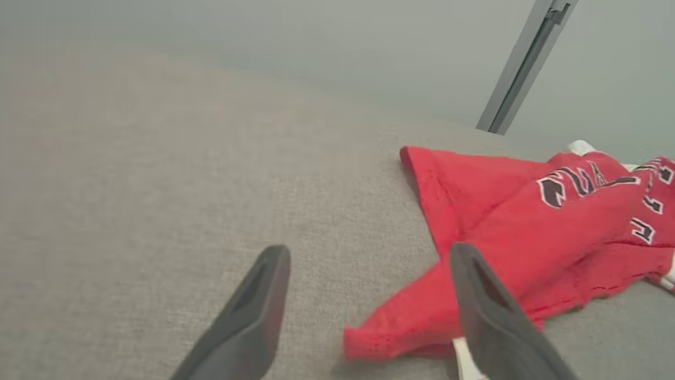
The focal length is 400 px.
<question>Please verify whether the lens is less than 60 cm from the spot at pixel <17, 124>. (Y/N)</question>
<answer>Y</answer>
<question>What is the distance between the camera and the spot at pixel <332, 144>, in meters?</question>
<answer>0.318 m</answer>
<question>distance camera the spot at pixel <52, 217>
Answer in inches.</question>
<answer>8.0 in</answer>
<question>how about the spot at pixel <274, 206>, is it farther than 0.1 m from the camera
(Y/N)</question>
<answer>Y</answer>
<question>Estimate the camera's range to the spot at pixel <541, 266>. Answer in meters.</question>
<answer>0.204 m</answer>
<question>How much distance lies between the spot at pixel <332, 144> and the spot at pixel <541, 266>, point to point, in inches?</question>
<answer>6.9 in</answer>
